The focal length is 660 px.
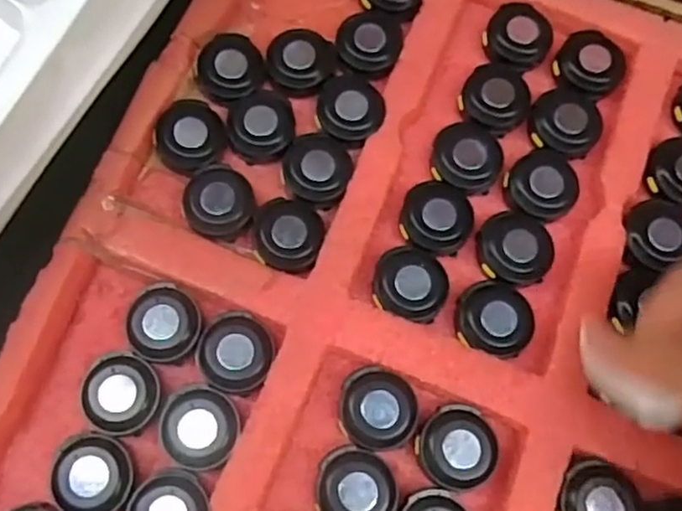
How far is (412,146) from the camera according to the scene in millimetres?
294

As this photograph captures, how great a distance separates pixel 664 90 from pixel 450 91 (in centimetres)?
9.2

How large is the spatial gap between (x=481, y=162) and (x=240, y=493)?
164 mm

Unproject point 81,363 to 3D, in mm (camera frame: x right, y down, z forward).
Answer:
(-102, 43, 254)

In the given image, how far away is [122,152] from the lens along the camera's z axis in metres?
0.27

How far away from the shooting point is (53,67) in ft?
0.77

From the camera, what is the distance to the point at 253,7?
0.30 metres

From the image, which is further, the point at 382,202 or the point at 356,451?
the point at 382,202

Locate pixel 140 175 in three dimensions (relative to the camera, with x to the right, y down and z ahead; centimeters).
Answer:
(-8.5, -3.4, 27.6)

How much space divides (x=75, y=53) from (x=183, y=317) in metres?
0.11

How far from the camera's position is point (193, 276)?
258mm

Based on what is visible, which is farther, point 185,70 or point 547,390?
point 185,70

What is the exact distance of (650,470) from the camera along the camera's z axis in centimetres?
25.1

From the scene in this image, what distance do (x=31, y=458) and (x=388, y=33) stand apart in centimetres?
23.2

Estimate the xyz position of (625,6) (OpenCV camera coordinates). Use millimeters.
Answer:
(127, -112, 305)

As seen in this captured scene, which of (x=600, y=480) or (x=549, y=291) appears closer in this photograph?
(x=600, y=480)

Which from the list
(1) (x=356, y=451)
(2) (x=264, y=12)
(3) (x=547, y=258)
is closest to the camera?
(1) (x=356, y=451)

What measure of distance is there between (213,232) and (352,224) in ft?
0.19

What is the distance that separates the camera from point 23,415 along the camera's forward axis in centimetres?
24.1

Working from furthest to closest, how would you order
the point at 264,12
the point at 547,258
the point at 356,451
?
the point at 264,12
the point at 547,258
the point at 356,451

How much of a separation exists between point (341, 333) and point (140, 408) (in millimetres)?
81

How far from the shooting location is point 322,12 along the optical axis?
0.31 m

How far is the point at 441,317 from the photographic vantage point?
27.3 centimetres
